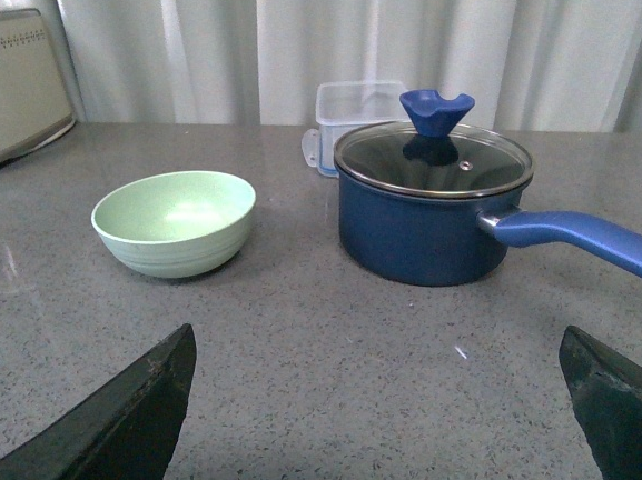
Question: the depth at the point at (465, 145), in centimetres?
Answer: 38.9 centimetres

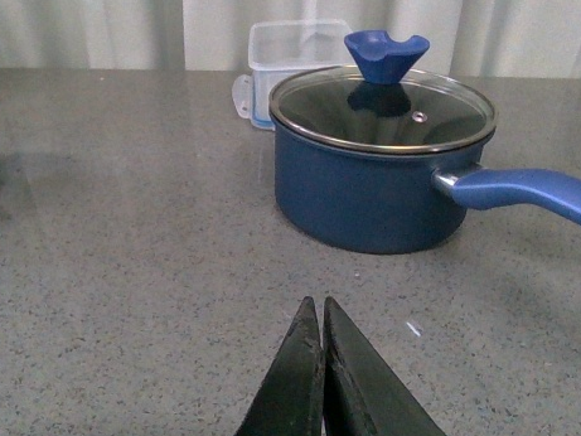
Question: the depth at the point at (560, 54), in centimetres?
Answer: 73.1 centimetres

